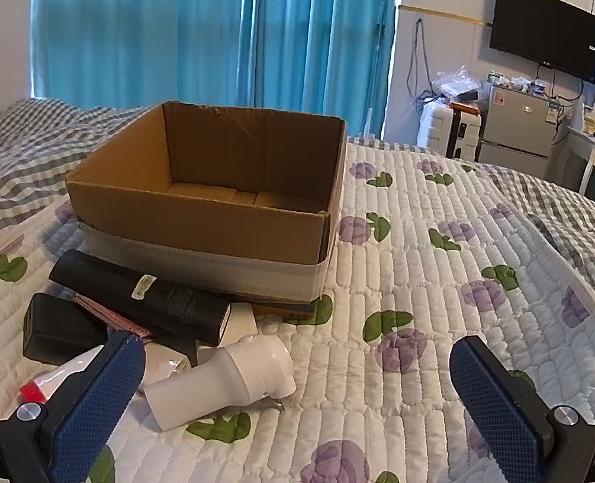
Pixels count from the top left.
The distance between the lens and the spot at pixel (x=589, y=60) is 138 centimeters.
In this photo, of the spot at pixel (x=483, y=243) and the spot at pixel (x=556, y=28), the more distant one is the spot at pixel (x=556, y=28).
Between the spot at pixel (x=14, y=291) and the spot at pixel (x=466, y=16), the lens is nearest to the spot at pixel (x=14, y=291).
The direct distance between the spot at pixel (x=14, y=291) and the spot at pixel (x=585, y=258) works out to 51 centimeters.
The direct distance between the spot at pixel (x=273, y=143) and the spot at pixel (x=483, y=243) works out to 25 centimeters.
The depth at the spot at pixel (x=273, y=143) is 39 centimeters.
